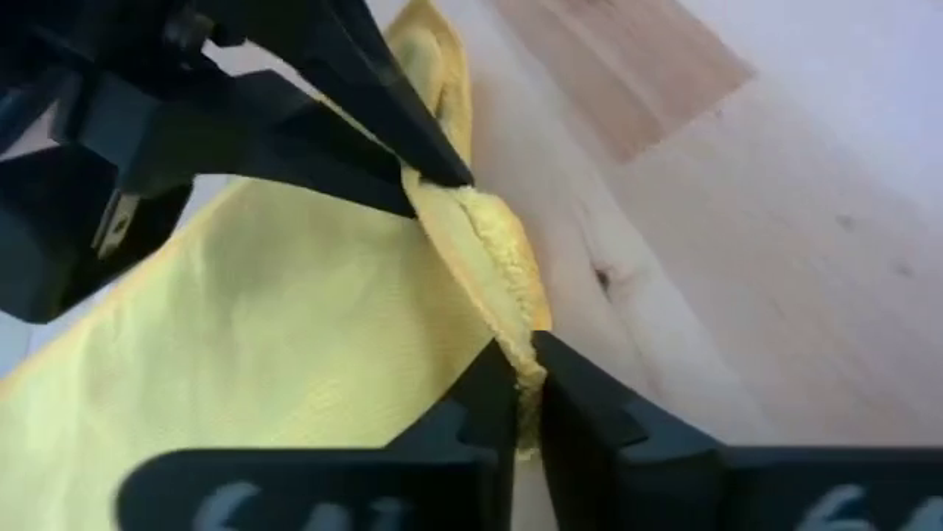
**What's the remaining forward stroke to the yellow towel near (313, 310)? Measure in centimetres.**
4.3 centimetres

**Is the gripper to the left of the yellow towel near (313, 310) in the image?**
no

